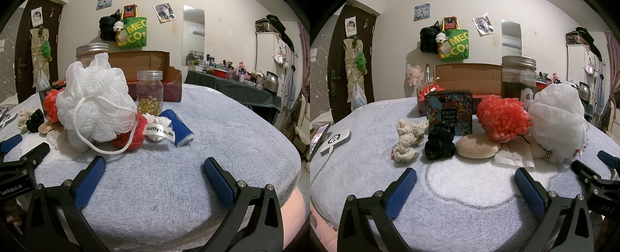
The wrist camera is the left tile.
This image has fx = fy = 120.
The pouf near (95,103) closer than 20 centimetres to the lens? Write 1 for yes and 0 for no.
1
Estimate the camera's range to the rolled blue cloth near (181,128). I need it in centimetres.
around 14.2 centimetres
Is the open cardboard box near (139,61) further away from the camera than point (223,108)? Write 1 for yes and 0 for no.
1
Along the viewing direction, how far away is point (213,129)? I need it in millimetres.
around 170 millimetres
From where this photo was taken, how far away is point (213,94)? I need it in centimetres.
around 38.4 centimetres
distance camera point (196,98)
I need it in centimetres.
around 31.4 centimetres
